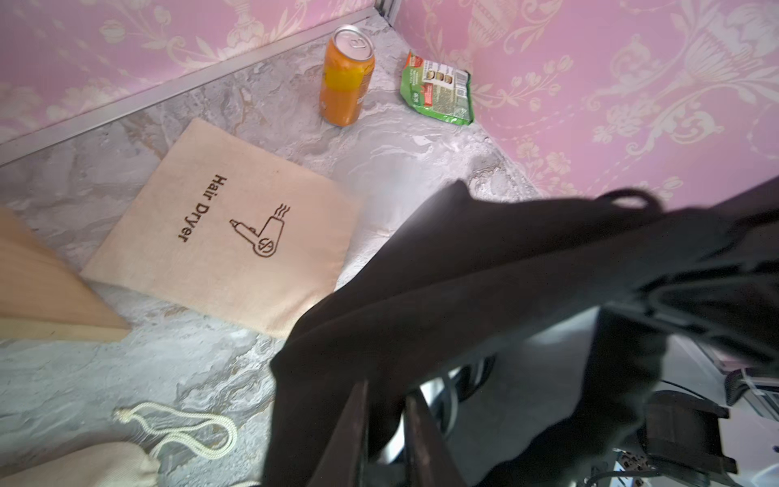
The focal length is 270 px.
Lateral shift needed to align the end effector with the beige pouch at (x=231, y=235)? (in centimetres) Answer in a sentence.
The TCP must translate sideways to align with the beige pouch at (x=231, y=235), by 18.9 cm left.

Distance the end effector must still advance to come level with the beige pouch at (x=231, y=235)? (in centimetres) Answer in a sentence.
Looking down the gripper's axis, the fingertips are behind the beige pouch at (x=231, y=235) by 23.8 cm.

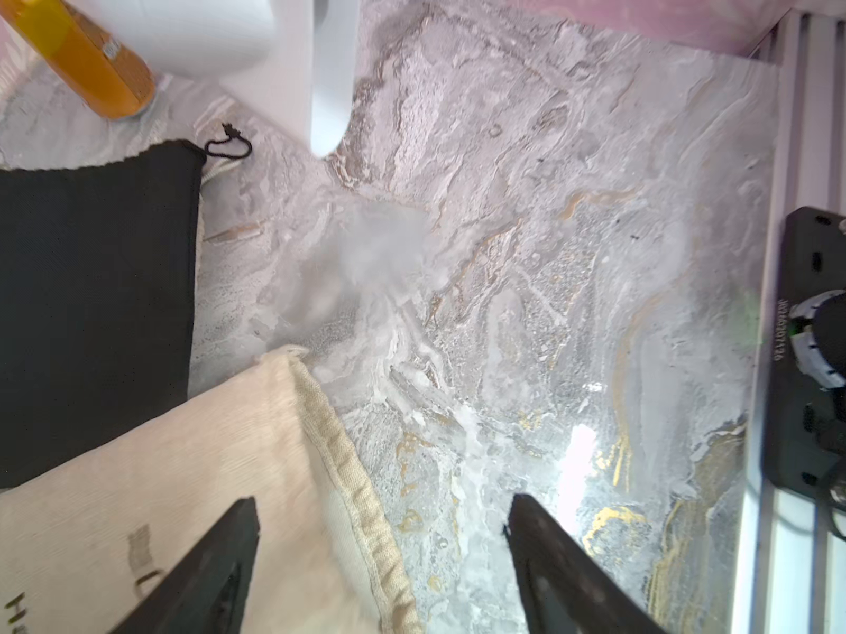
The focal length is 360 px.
Lateral shift needed to align the end effector with the beige pouch at (x=62, y=542)? (in centimetres) Answer in a sentence.
The TCP must translate sideways to align with the beige pouch at (x=62, y=542), by 16.6 cm left.

Distance the end effector must still advance to come level with the beige pouch at (x=62, y=542)? (in centimetres) Answer in a sentence.
Looking down the gripper's axis, the fingertips are behind the beige pouch at (x=62, y=542) by 5.1 cm.

